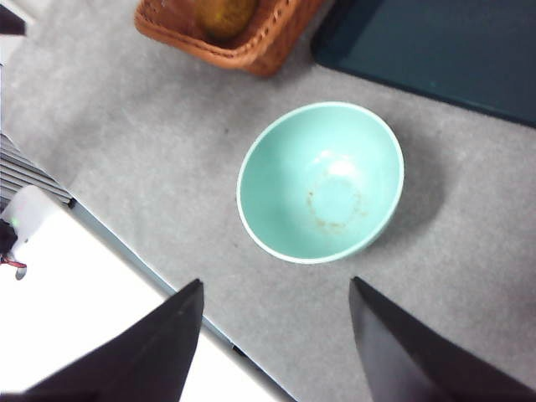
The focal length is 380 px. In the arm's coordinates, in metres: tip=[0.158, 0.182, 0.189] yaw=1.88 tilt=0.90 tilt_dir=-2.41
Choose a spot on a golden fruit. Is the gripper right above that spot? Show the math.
Golden fruit: at (224, 15)
Where the gripper would land: (385, 334)
Error right in the image ~ -0.118 m
Error up in the image ~ 0.308 m
Image right, in the arm's axes = (cos(yaw), sin(yaw)) = (cos(1.88), sin(1.88)) = (-0.304, 0.953)
Image up, in the arm's axes = (-sin(yaw), cos(yaw)) = (-0.953, -0.304)
Move = error right * image right + error up * image up = -0.118 * (-0.304, 0.953) + 0.308 * (-0.953, -0.304) = (-0.258, -0.206) m
Goal = tip + move = (0.158, 0.182) + (-0.258, -0.206) = (-0.100, -0.024) m
Length of the move = sqrt((-0.258)**2 + (-0.206)**2) = 0.330 m
Lined up (within 0.02 m)? 0.330 >= 0.02, so no
